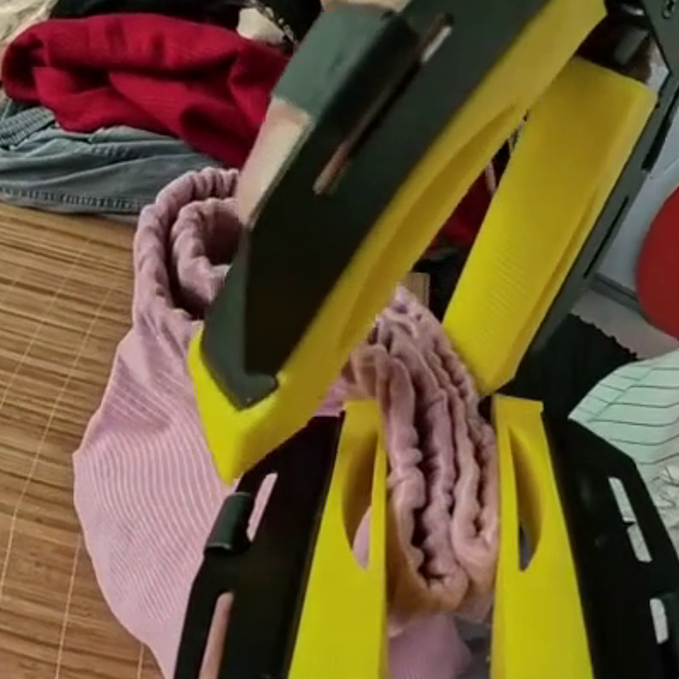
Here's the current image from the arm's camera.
Prompt: How far is the spot at pixel column 215, row 138 from where the picture was taken?
Response: Approx. 75.8 cm

Prompt: i need the depth for the spot at pixel column 81, row 635
Response: Approx. 44.8 cm

Prompt: For the spot at pixel column 110, row 30 and the spot at pixel column 55, row 460, how much farther from the camera is the first?
Response: Approx. 16.5 cm

